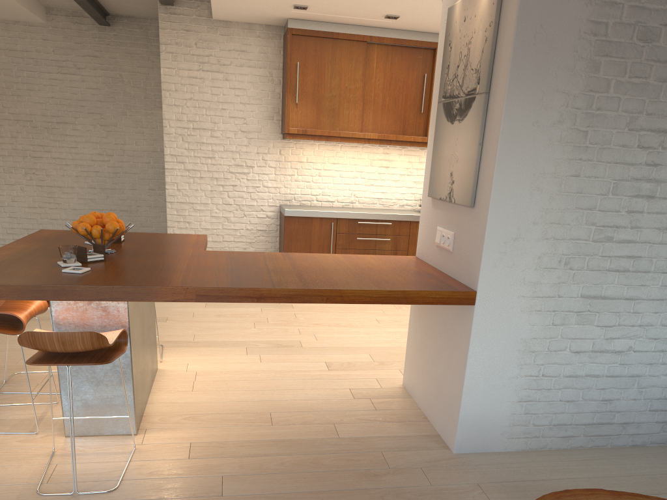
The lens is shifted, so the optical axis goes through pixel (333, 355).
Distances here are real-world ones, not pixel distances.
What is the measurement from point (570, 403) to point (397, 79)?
457 centimetres

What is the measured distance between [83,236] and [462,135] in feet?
6.94

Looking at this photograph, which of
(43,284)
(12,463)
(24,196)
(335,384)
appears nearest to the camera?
(43,284)

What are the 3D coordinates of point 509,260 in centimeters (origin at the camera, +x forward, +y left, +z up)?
(281, -87, 47)

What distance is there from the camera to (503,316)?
9.54ft

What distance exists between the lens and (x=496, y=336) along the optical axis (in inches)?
116

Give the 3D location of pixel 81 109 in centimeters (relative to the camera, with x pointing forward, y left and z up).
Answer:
(752, 333, 326)

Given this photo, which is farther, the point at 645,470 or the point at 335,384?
the point at 335,384

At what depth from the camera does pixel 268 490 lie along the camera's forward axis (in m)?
2.70

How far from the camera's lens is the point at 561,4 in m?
2.45

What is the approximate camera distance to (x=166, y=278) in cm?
272

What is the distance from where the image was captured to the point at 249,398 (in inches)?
145

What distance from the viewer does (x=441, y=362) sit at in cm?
331

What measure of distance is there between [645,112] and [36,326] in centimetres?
463

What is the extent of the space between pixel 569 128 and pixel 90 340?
236 cm

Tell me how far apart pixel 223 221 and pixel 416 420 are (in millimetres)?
4288

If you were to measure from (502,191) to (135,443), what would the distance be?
2.27m

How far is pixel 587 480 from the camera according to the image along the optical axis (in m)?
2.95

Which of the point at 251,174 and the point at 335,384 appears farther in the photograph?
the point at 251,174

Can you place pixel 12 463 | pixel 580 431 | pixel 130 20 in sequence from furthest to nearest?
pixel 130 20 → pixel 580 431 → pixel 12 463

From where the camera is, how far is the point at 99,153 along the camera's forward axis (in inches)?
304

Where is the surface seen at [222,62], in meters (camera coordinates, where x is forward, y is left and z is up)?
(6.24, 1.22, 3.23)
